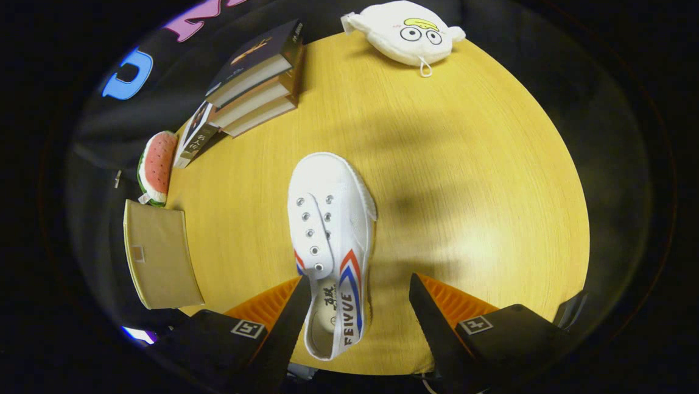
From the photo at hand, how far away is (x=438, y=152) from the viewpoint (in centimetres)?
20.0

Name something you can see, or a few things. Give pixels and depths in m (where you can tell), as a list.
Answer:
- white plush pouch (407, 35)
- white shoe (331, 242): 0.170 m
- watermelon-slice toy (154, 169)
- table (465, 175): 0.183 m

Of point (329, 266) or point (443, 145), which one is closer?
point (329, 266)

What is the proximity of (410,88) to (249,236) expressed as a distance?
35.0 centimetres

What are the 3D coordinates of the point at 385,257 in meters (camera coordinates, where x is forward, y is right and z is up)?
(0.198, 0.037, -0.073)

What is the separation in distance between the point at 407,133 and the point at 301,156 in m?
0.15

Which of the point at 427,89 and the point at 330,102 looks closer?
the point at 427,89

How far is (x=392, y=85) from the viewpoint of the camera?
24.5cm

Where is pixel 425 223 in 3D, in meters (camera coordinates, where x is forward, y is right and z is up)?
(0.190, 0.077, -0.031)

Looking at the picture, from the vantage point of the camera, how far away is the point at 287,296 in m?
0.11

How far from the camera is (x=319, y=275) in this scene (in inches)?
6.41

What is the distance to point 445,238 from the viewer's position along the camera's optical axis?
179mm

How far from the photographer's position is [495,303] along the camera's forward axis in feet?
0.45

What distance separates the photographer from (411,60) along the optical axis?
222 millimetres

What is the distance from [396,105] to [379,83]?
63mm

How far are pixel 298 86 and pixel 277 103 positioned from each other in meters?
0.07

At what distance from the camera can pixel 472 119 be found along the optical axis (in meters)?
0.19

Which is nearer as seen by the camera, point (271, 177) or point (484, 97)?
point (484, 97)
